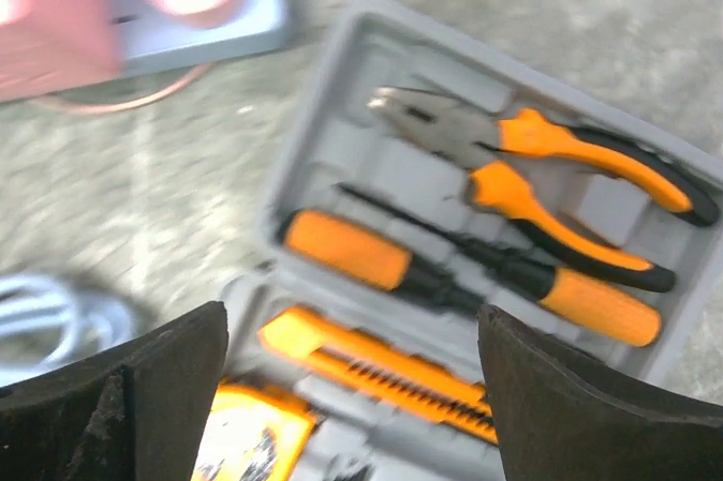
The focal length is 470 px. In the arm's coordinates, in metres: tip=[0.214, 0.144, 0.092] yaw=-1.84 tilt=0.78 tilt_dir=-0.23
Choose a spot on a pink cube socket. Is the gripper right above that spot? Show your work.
Pink cube socket: at (6, 48)
Spot straight below the gripper: (361, 284)
Offset right in the image ≈ -0.109 m
Offset up in the image ≈ 0.084 m
Image right, in the arm's axes = (cos(yaw), sin(yaw)) = (cos(-1.84), sin(-1.84)) = (-0.266, -0.964)
Image up, in the arm's axes = (-sin(yaw), cos(yaw)) = (0.964, -0.266)
Move = offset right · image right + offset up · image up = -0.109 · (-0.266, -0.964) + 0.084 · (0.964, -0.266) = (0.110, 0.083) m
Target = tip + move = (0.214, 0.144) + (0.110, 0.083) = (0.324, 0.227) m
Length of the move = √(0.110² + 0.083²) = 0.138 m
Lined up (within 0.02 m)? 0.138 ≥ 0.02, so no
